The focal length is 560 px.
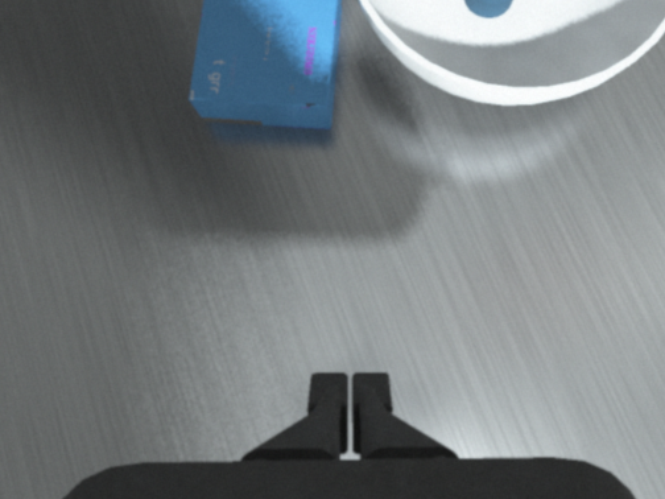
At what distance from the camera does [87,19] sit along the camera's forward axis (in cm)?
31.7

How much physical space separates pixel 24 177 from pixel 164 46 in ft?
0.333

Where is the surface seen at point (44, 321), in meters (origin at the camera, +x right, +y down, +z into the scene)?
(-0.143, 0.035, 0.288)

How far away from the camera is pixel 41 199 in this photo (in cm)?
30.0

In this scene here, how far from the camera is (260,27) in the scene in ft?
0.912

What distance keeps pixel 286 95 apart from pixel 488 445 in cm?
19.3

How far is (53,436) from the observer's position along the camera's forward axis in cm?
27.8

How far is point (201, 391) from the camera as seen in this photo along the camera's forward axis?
0.277m

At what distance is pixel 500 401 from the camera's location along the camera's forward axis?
0.266 meters

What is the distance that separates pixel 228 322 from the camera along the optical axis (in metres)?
0.282

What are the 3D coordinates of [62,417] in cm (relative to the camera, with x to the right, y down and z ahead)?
(-12.9, 8.0, 27.9)

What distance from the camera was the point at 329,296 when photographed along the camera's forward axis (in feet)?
0.921

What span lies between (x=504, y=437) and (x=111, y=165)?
241mm

